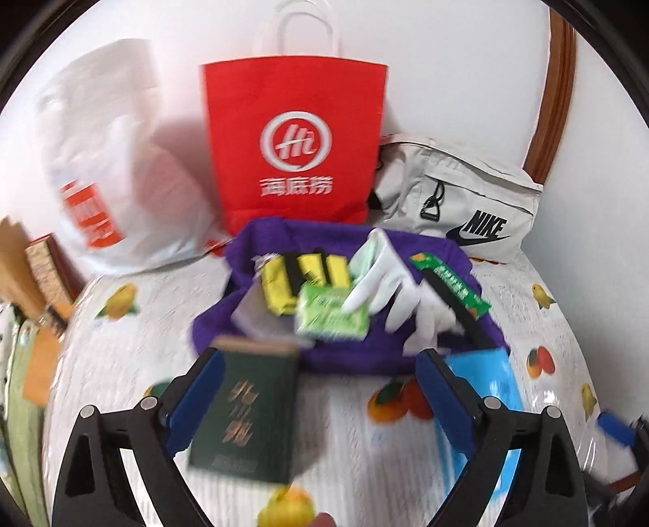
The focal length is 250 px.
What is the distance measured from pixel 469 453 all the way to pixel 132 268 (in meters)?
0.413

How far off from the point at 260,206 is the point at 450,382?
336mm

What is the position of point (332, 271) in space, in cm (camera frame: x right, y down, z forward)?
(1.5, -1.2, 30.9)

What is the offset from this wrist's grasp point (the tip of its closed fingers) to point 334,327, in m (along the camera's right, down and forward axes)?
(0.015, 0.012, 0.124)

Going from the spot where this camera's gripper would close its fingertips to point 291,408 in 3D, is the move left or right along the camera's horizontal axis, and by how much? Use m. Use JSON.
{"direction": "left", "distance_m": 0.022}

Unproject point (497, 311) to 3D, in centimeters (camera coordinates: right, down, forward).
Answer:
(27.7, 4.7, 31.8)

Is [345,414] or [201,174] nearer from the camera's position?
[345,414]

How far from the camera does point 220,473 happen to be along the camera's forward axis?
127mm

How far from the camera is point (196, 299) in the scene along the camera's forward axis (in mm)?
298

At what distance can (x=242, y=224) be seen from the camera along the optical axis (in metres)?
0.365

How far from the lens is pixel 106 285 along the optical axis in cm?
29.1

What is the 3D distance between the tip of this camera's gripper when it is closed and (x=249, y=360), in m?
0.087

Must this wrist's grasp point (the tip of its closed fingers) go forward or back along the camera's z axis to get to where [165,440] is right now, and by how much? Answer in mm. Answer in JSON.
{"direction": "back", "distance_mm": 76}

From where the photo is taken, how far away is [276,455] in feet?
0.465

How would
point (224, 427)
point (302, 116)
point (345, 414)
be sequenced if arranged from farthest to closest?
point (302, 116) > point (345, 414) > point (224, 427)

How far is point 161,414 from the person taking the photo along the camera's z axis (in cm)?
6.1

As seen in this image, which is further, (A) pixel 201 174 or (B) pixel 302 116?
(A) pixel 201 174

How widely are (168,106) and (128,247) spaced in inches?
9.81

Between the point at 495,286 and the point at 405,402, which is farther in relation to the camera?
the point at 495,286

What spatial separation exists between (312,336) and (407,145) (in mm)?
291

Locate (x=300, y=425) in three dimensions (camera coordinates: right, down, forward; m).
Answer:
(-0.019, 0.138, 0.211)

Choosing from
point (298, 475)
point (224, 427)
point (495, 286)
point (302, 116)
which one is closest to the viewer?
point (224, 427)

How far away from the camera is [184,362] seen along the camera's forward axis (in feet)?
0.788

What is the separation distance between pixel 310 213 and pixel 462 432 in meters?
0.344

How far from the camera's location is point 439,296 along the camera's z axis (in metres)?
0.280

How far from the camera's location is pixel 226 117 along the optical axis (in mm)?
239
